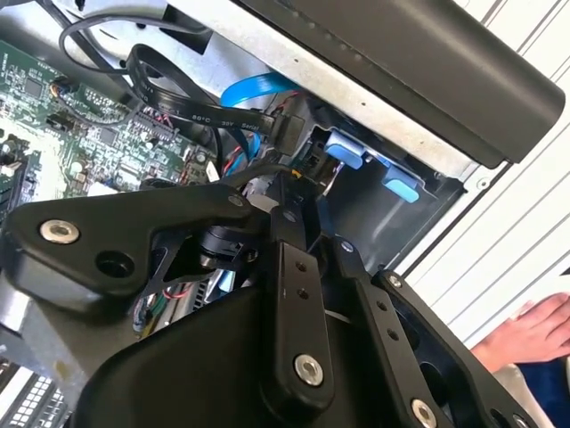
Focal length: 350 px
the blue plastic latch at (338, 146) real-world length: 0.6 inches.
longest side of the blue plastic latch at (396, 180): 0.7 inches.
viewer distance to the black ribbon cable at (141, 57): 5.7 inches.
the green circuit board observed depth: 11.5 inches.
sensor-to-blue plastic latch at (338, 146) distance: 5.6 inches.
